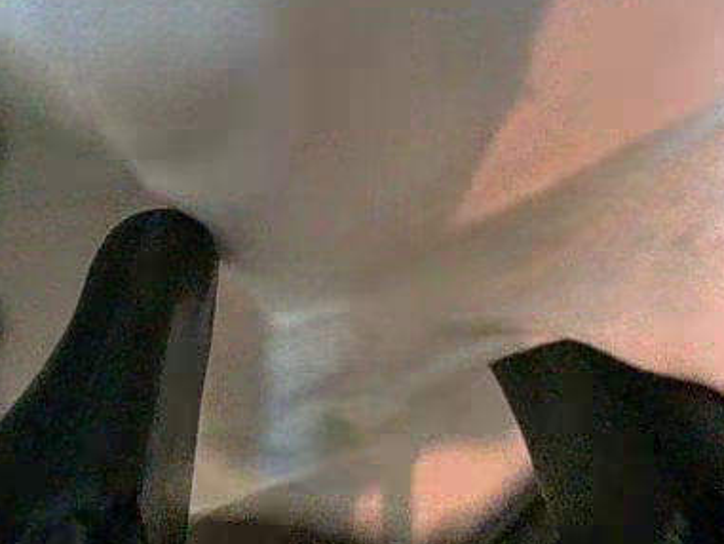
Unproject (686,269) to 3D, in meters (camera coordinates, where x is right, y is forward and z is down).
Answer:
(0.032, 0.079, 0.000)

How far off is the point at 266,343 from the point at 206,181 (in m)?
0.029

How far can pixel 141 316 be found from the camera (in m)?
0.072

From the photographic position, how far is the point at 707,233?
8.0 cm

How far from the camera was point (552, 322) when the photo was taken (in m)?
0.080

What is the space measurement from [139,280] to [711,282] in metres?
0.056

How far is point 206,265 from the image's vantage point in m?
0.080

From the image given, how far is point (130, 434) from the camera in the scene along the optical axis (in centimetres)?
6.1

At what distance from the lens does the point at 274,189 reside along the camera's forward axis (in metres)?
0.087

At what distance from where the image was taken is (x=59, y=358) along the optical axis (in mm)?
67

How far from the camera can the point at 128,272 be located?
0.077 m

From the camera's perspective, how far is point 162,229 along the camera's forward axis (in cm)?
7.7

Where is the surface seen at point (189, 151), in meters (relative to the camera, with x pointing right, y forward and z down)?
(-0.019, 0.084, -0.014)

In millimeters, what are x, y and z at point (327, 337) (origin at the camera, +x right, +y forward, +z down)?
(-5, 105, 9)
